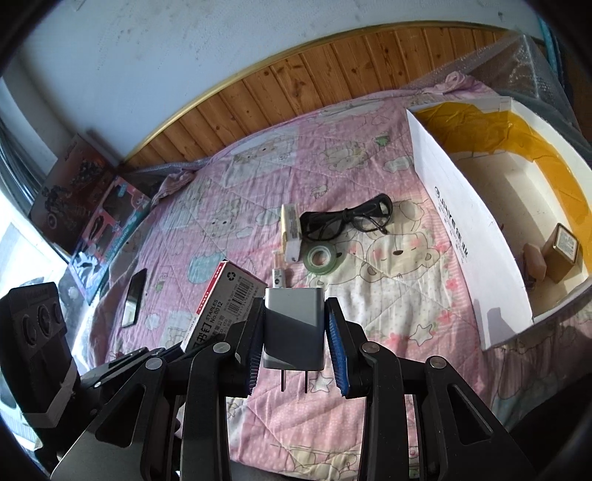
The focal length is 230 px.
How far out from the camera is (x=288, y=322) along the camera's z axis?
0.348ft

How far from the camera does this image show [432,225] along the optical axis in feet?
0.896

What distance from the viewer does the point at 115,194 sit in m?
0.705

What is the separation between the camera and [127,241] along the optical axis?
2.090 ft

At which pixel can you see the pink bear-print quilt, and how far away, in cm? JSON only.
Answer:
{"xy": [389, 318], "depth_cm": 23.7}

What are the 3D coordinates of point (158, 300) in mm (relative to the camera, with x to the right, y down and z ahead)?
(-312, 126, 452)

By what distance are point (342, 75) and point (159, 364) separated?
2.300 feet

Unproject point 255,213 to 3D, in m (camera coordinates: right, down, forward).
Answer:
(-0.075, -0.065, 0.456)

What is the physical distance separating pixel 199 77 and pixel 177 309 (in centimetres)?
65.0

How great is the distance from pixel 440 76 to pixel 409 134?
12.03 inches

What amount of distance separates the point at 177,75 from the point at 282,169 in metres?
0.486

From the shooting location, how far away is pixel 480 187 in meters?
0.260

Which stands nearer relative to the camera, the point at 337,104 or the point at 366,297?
the point at 366,297

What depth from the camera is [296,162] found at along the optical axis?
0.502 meters

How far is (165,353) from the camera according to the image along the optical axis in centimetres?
12.7

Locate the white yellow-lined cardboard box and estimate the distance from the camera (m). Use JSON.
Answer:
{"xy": [466, 236], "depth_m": 0.185}

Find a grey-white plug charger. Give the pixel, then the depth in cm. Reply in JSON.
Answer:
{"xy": [293, 333], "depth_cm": 10.4}

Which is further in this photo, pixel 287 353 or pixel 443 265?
pixel 443 265

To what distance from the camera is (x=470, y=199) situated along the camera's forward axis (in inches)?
6.11

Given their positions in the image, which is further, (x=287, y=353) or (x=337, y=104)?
(x=337, y=104)
